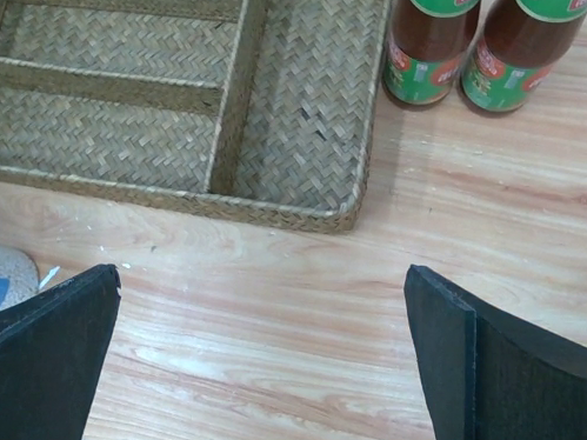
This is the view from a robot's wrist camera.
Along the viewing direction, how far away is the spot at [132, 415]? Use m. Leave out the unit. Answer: 0.380
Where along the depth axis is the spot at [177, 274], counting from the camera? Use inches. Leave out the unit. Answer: 15.6
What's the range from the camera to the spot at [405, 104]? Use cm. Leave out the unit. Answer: 40.1
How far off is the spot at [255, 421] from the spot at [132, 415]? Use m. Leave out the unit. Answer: 0.095
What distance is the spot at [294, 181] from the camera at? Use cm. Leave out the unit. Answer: 39.8
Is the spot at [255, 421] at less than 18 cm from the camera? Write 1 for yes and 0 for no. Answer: 0
